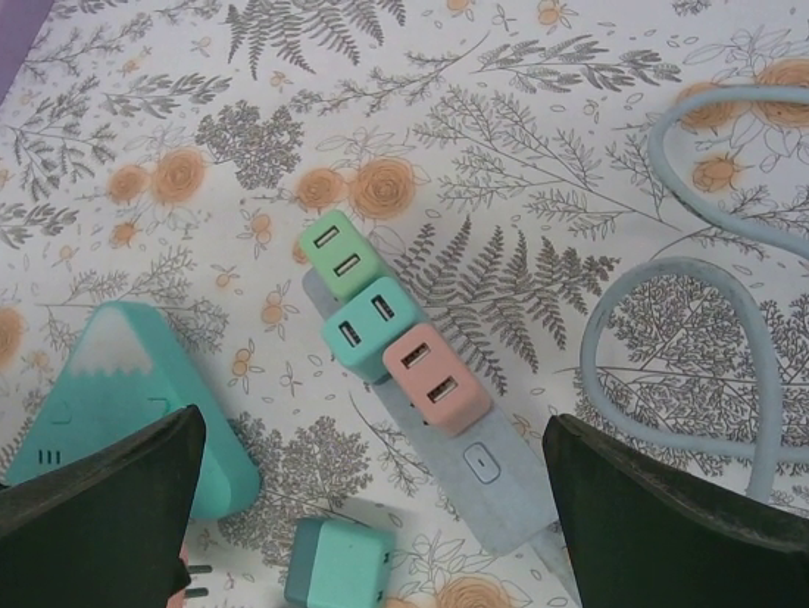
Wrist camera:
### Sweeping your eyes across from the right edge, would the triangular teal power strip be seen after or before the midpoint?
after

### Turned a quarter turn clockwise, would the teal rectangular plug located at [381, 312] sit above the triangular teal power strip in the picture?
no

